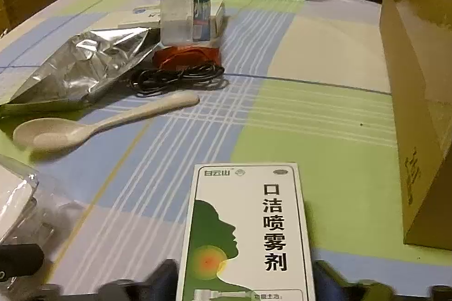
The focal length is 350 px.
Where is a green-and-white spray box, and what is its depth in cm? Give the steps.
Pixel: (249, 262)
Edge pixels: (181, 261), (311, 265)
Apparent size = sqrt((311 - 181)**2 + (265 - 261)**2) = 130 px
True size ~ 4.9 cm
Distance = focal length * true size / apparent size = 350 * 4.9 / 130 = 13.2 cm
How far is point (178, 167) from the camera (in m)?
0.225
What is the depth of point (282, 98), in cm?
27.6
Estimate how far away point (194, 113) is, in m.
0.266
